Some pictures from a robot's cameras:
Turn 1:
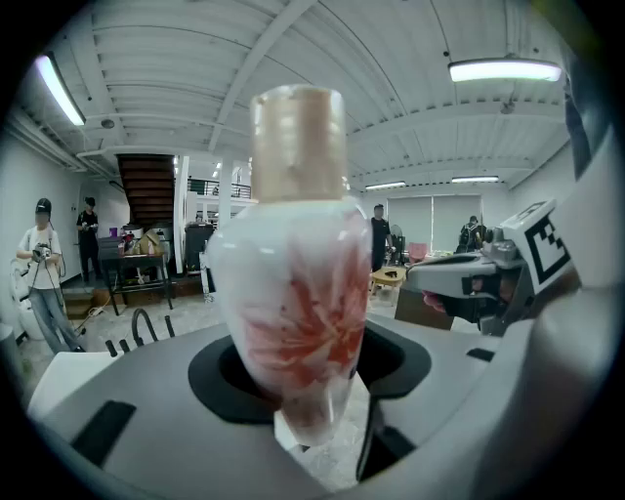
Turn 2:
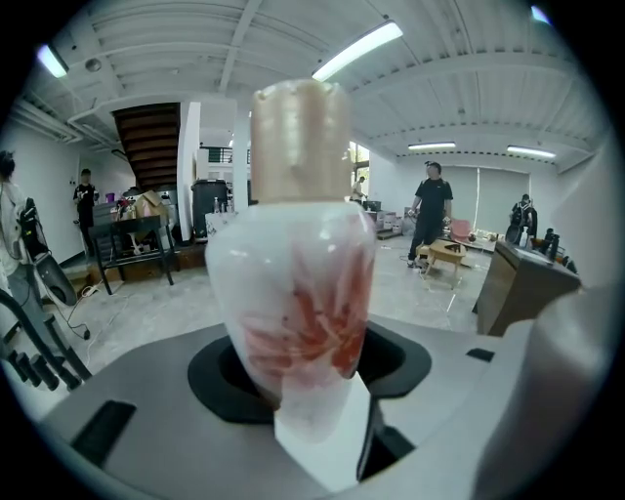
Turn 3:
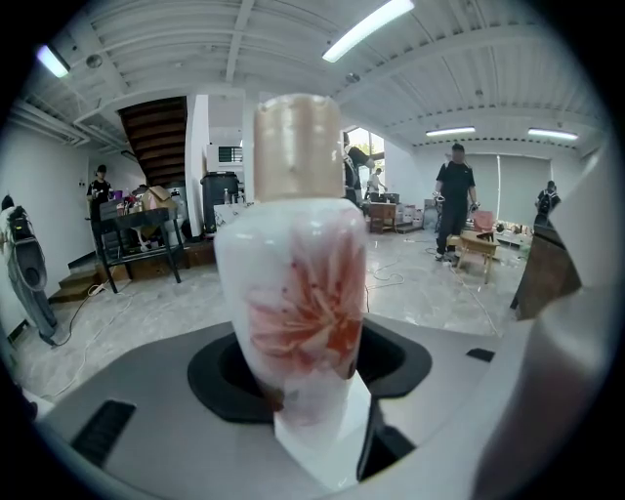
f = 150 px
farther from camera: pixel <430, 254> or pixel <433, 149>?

pixel <433, 149>

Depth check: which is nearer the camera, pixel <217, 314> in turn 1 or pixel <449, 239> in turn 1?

pixel <217, 314> in turn 1

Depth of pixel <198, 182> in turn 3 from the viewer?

205 cm

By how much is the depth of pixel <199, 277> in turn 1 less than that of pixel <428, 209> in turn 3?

159 cm

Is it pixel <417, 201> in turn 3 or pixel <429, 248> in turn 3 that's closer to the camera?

pixel <429, 248> in turn 3

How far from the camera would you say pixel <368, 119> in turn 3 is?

278 cm

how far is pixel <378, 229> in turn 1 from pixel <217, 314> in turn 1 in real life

316 cm

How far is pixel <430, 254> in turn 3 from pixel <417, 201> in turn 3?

353 cm

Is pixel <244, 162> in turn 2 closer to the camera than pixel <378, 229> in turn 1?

yes

